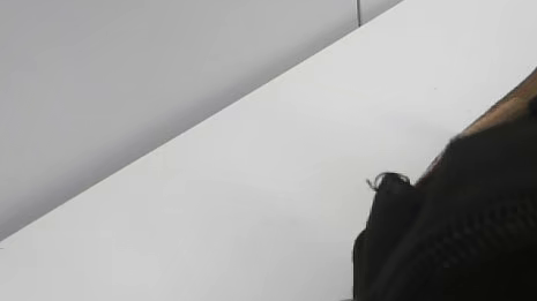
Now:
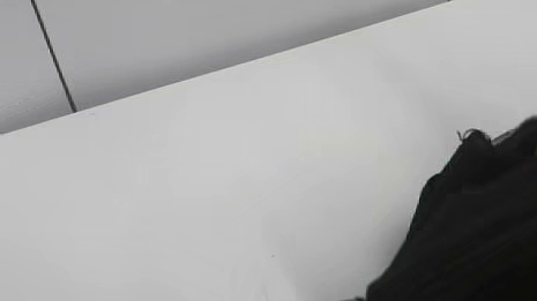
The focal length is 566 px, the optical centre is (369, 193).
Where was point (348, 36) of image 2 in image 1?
[263, 90]
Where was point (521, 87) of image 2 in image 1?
[455, 92]
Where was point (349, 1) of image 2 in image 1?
[255, 55]
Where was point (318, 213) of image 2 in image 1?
[273, 290]
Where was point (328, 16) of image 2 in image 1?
[238, 76]
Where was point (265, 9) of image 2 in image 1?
[166, 87]
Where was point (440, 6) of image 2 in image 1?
[351, 34]
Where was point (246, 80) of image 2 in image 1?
[164, 166]
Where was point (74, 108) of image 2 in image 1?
out of view
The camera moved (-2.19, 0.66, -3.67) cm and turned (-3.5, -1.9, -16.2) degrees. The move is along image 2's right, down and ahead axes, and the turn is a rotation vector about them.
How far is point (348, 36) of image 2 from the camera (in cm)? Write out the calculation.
Match in image 1: (263, 90)
Lens distortion: small
Corrected for the turn = (263, 90) rotated by (3.5, 1.9, 16.2) degrees = (319, 32)
Disparity in x = 319 - 348 = -29 px
Pixels from centre = 319 - 369 = -50 px
Depth = (focal length * move right - pixels from centre * move ahead) / disparity = (566 * (-2.19) - (-50) * (-3.67)) / (-29) = (-1239.54 - 183.5) / (-29) = -1423.04 / (-29) = 49.1 cm
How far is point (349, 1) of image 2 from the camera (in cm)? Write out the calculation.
Match in image 1: (255, 55)
Lens distortion: small
Corrected for the turn = (255, 55) rotated by (3.5, 1.9, 16.2) degrees = (321, -5)
Disparity in x = 321 - 349 = -28 px
Pixels from centre = 321 - 369 = -48 px
Depth = (focal length * move right - pixels from centre * move ahead) / disparity = (566 * (-2.19) - (-48) * (-3.67)) / (-28) = (-1239.54 - 176.16) / (-28) = -1415.7 / (-28) = 50.6 cm
